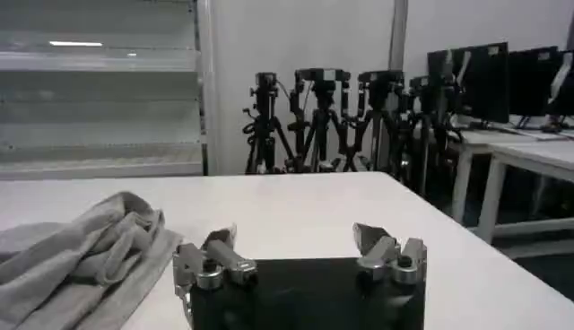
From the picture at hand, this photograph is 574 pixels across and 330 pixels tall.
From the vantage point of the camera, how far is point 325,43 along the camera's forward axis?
5.499ft

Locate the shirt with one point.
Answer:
[82, 256]

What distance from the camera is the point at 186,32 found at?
53.74 inches

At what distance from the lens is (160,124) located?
55.00 inches

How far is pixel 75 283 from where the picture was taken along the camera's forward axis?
0.32m

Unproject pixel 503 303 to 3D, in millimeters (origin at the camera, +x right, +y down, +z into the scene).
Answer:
(226, 141, 312)

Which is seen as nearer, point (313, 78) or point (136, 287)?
point (136, 287)

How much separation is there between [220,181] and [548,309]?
0.60 m

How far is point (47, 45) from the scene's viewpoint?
1262 millimetres

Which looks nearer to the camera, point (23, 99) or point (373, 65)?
point (23, 99)

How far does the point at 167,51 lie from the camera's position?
1361mm

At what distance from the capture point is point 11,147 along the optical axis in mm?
1301

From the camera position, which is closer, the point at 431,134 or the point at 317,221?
the point at 317,221

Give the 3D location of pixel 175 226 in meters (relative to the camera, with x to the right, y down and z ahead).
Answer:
(-0.188, 0.091, 0.484)

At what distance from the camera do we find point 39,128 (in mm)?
1304

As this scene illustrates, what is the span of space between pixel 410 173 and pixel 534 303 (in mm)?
1152

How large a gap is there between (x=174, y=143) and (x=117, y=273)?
3.771 feet

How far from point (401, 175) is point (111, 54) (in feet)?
4.59
